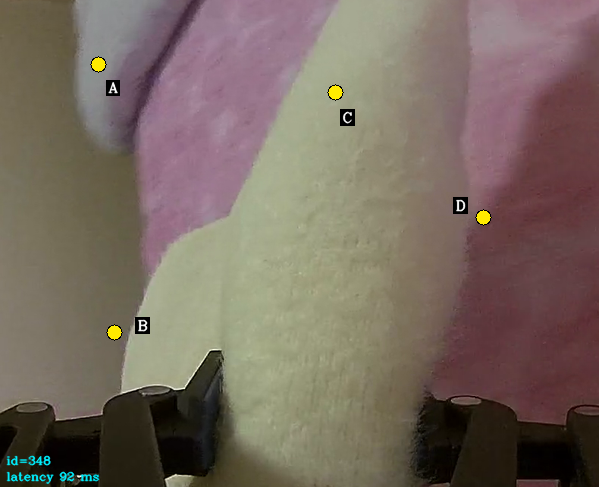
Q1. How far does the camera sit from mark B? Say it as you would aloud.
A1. One thousand seven hundred eighty-two millimetres

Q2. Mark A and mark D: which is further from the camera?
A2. Mark A

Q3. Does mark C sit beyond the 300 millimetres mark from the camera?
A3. Nope

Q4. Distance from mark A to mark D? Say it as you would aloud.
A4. Nine hundred seven millimetres

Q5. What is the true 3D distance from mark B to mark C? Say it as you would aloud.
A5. One thousand eight hundred millimetres

